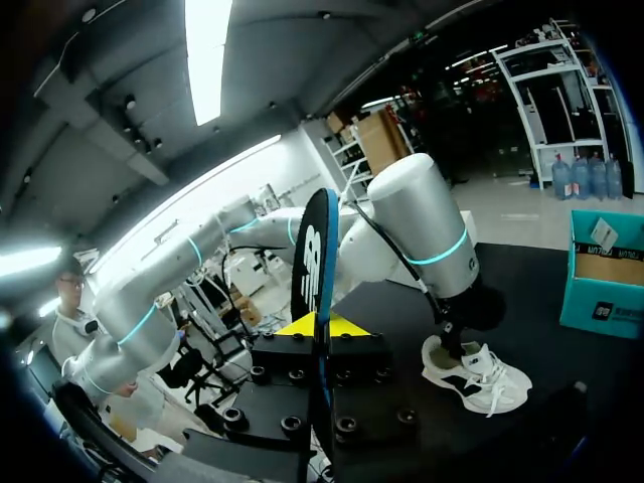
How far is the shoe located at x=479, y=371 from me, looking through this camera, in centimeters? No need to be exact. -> That's 25 cm.
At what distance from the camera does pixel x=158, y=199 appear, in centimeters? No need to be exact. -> Its depth is about 366 cm.
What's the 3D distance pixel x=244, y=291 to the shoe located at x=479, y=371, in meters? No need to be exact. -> They're about 3.80 m apart.
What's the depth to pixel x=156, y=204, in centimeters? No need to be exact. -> That's 365 cm.
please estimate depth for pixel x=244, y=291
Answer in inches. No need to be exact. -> Close to 140 in.
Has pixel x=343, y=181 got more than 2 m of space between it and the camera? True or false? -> True.
